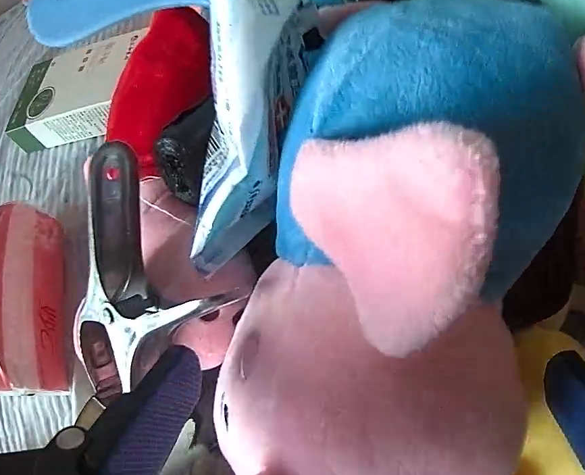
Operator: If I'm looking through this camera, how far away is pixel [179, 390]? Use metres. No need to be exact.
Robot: 0.10m
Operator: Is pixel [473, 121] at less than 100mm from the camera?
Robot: yes
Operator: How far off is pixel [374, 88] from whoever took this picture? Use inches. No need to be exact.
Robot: 4in
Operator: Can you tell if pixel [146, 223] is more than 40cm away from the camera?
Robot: no
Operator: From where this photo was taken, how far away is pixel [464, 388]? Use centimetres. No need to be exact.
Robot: 8cm
